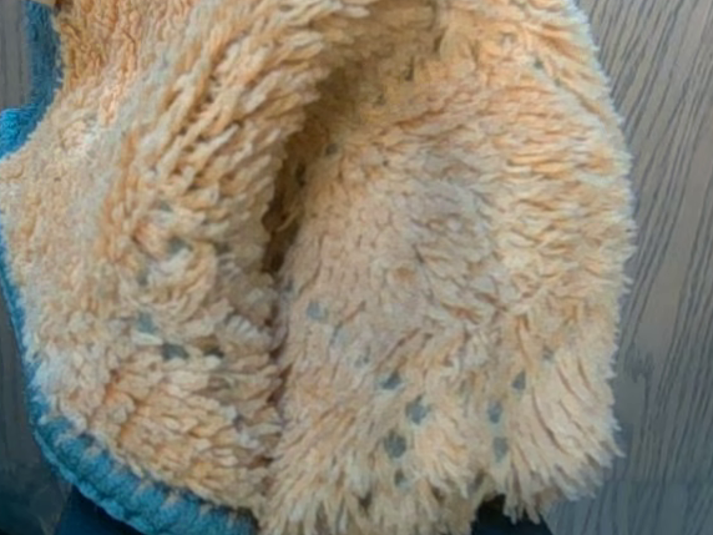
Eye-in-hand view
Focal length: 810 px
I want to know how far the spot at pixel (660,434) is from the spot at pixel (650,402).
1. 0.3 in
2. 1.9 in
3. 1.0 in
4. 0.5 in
3. 1.0 in
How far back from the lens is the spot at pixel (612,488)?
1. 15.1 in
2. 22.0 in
2. 22.0 in
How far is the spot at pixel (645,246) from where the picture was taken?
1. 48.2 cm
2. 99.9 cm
1. 48.2 cm
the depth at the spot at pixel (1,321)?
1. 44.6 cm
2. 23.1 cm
1. 44.6 cm
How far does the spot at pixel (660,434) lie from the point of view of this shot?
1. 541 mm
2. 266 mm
1. 541 mm
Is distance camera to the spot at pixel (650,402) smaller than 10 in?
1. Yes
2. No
2. No
